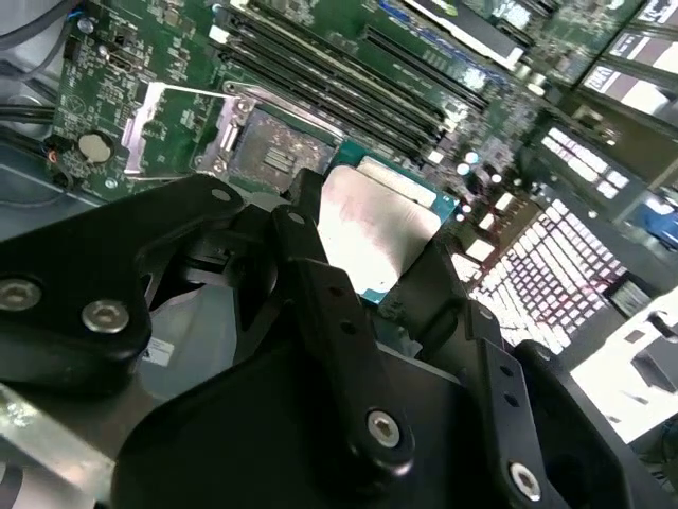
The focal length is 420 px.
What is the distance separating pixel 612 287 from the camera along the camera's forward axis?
0.19 meters

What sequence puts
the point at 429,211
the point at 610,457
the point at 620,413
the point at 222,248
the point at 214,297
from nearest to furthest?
the point at 610,457 < the point at 222,248 < the point at 429,211 < the point at 214,297 < the point at 620,413

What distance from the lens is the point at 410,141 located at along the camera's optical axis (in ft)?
0.92

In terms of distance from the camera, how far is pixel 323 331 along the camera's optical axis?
77 millimetres

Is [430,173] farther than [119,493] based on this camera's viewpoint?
Yes

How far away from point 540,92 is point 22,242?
0.700 feet

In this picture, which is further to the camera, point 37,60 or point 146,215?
point 37,60

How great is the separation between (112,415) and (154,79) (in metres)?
0.25

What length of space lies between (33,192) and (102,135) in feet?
0.20

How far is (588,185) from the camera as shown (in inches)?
8.66

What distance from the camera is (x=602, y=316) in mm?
191

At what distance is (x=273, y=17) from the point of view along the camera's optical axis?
23.9 cm

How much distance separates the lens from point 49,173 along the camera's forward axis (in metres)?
0.29

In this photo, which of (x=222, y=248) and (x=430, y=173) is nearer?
(x=222, y=248)

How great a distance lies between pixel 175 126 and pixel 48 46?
0.09 meters

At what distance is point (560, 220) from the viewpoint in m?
0.26

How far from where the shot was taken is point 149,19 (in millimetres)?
243

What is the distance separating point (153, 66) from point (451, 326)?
0.794ft

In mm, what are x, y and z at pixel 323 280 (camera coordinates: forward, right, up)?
(90, -3, -6)

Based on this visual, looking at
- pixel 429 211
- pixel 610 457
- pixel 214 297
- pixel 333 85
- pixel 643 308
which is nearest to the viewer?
pixel 610 457

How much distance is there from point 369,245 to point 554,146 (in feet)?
0.56

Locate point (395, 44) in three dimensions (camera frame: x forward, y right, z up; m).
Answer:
(0.250, 0.035, 0.124)

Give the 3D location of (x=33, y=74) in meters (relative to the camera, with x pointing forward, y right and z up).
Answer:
(0.270, -0.198, 0.115)
